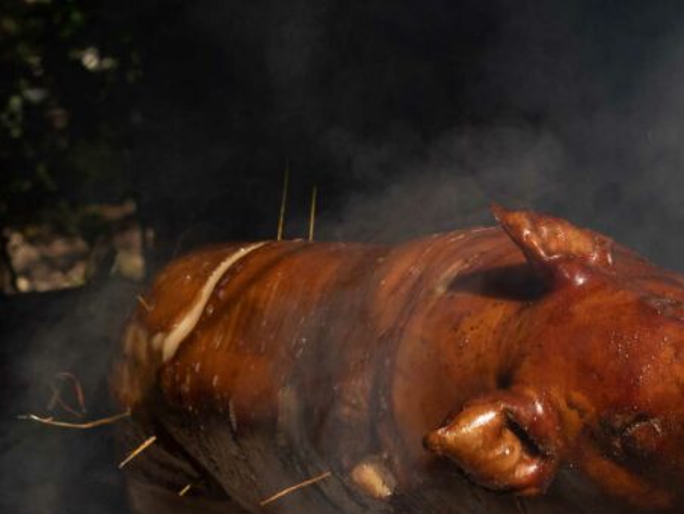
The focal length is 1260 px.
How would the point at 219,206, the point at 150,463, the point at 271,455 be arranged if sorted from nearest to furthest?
the point at 271,455 < the point at 150,463 < the point at 219,206

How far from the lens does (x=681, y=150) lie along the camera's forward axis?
563 centimetres

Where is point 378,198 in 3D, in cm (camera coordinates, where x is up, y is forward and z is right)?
(26, 574, 17)

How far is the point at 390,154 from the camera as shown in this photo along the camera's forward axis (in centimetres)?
600

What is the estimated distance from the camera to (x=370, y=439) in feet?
9.84

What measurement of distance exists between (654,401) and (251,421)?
1.43 m

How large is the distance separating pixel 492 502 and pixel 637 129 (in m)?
3.27

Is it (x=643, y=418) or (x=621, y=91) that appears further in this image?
(x=621, y=91)

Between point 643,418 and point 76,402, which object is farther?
point 76,402

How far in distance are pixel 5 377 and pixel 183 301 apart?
2.40m

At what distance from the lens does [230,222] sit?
21.9 ft

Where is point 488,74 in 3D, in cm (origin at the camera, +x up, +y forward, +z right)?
(84, 590, 68)

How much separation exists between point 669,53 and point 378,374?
316 centimetres

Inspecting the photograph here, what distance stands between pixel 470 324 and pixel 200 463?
1.54 metres

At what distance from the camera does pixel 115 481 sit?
5723mm

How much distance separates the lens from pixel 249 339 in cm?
365

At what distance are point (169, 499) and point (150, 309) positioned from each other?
0.72m

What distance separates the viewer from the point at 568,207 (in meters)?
5.77

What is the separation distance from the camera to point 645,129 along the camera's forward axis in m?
5.66

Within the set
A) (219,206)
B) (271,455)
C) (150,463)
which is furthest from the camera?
(219,206)

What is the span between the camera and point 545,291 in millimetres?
2723

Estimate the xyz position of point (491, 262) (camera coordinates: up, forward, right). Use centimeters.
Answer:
(-1, 297, 35)
